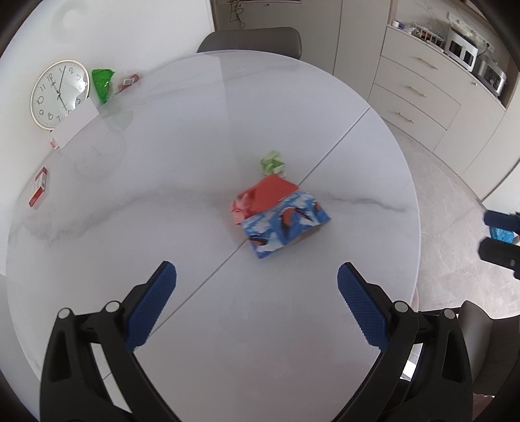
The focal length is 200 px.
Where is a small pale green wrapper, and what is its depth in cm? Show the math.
Position in the image: (273, 162)
Opposite edges: (261, 167), (282, 160)
Size in pixels = √((282 − 261)² + (167 − 160)²) = 22 px
Actual size ≈ 3.1 cm
Depth = focal length × actual size ÷ size in pixels = 200 × 3.1 ÷ 22 = 28.2 cm
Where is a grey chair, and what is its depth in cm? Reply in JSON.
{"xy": [250, 39], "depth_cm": 62.8}
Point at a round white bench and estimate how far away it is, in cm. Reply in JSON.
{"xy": [162, 227], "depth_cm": 26.1}
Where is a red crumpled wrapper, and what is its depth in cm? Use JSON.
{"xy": [266, 195], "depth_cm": 22.3}
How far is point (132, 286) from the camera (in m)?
0.221
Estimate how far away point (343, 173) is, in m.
0.289
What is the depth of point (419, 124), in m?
1.208
